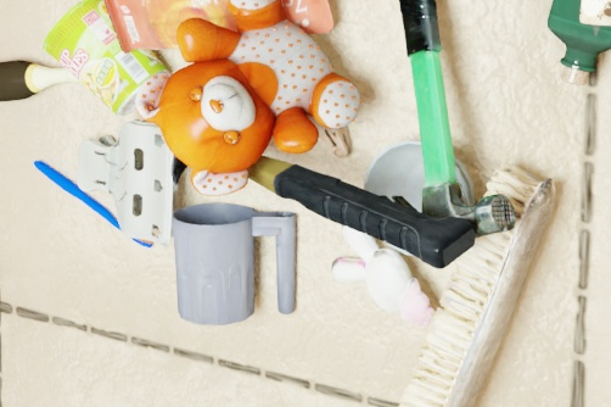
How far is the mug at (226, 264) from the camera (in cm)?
112.1
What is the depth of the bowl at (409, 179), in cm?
101.1
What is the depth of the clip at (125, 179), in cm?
118.6
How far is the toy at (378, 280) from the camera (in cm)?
104.0
